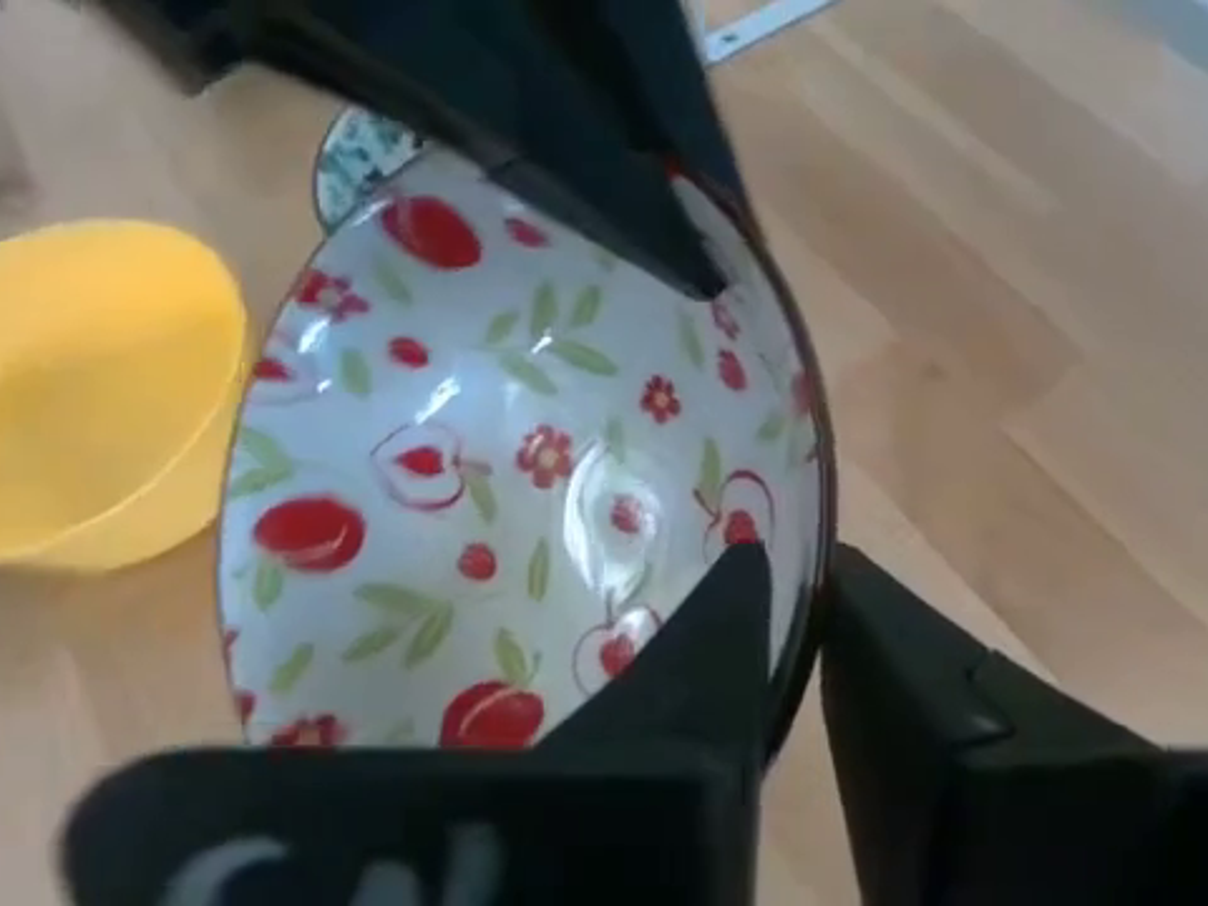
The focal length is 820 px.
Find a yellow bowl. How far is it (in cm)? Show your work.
Position in the image: (84, 318)
Endpoints: (83, 222), (83, 570)
Apparent span = 570 - 222 = 348 px
Physical span ~ 12.4 cm
Distance from the camera = focal length * physical span / apparent span = 820 * 12.4 / 348 = 29.2 cm
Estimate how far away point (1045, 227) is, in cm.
34.6
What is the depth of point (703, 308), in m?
0.15
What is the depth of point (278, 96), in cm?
44.1
